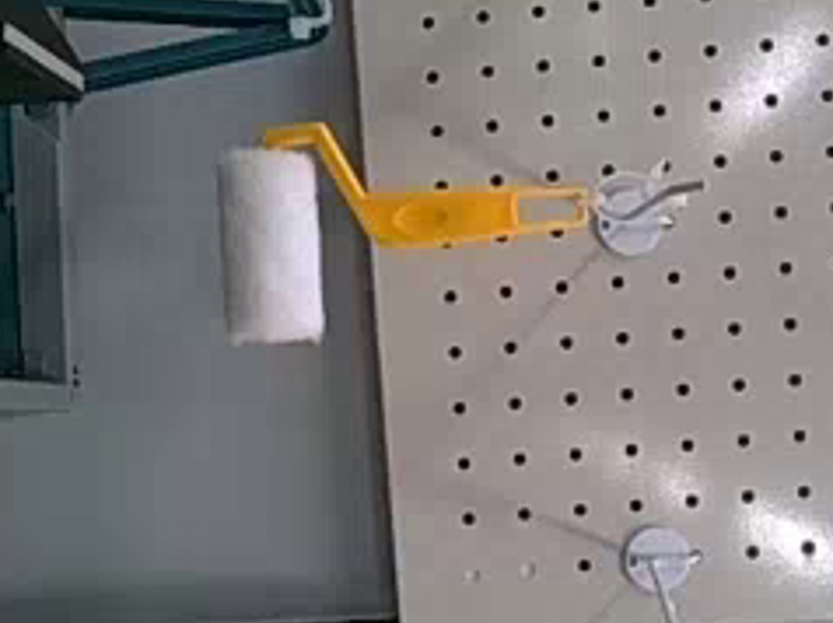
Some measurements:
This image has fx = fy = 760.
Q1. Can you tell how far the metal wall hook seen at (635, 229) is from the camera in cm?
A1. Approx. 38.7 cm.

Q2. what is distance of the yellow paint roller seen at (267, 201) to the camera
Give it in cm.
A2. Approx. 30.3 cm.

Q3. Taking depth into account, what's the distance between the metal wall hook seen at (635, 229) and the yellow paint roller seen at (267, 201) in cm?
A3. Approx. 18.8 cm.

